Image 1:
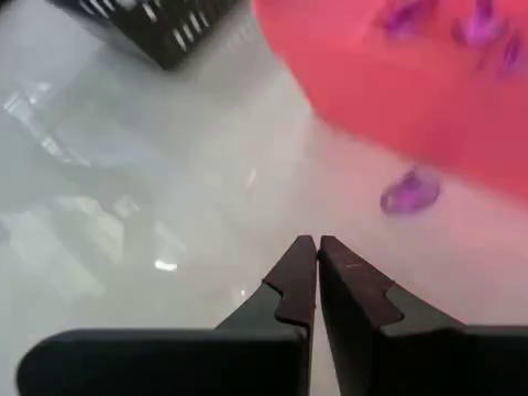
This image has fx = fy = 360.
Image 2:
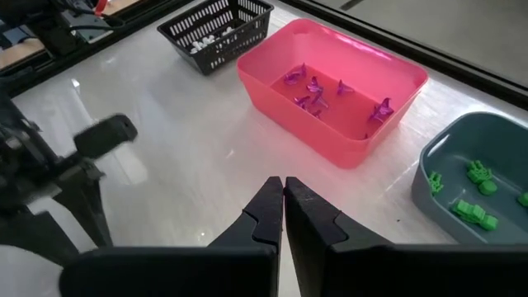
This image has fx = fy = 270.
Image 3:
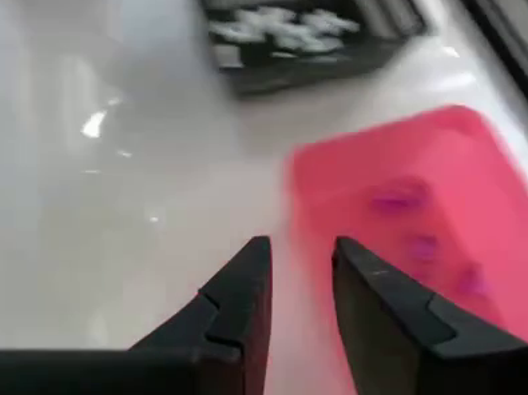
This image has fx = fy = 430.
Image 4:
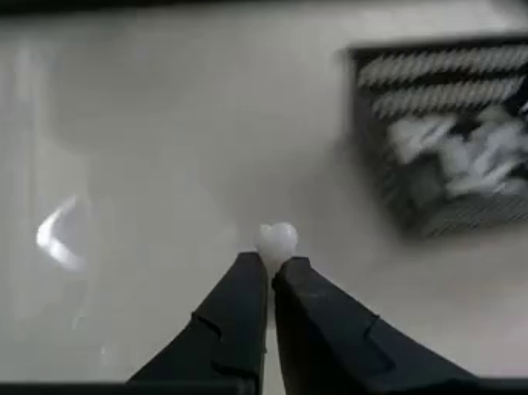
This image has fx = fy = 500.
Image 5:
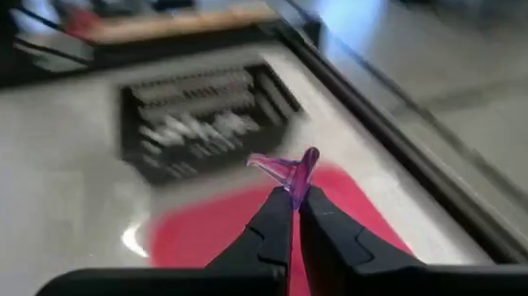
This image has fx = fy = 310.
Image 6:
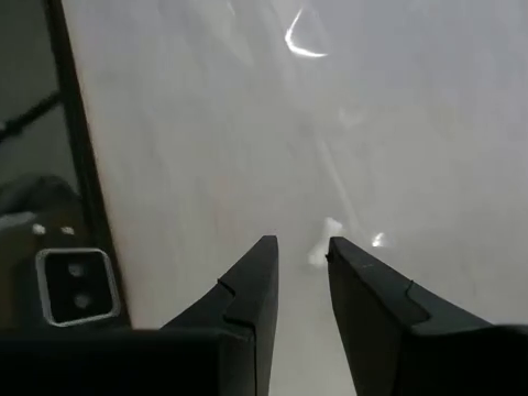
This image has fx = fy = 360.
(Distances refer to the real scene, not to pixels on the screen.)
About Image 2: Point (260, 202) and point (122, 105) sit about 15.5 inches from each other.
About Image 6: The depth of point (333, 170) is 7.2 inches.
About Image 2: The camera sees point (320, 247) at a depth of 2.6 inches.
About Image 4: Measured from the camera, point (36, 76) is 11.8 inches away.
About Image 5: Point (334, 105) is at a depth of 14.8 inches.
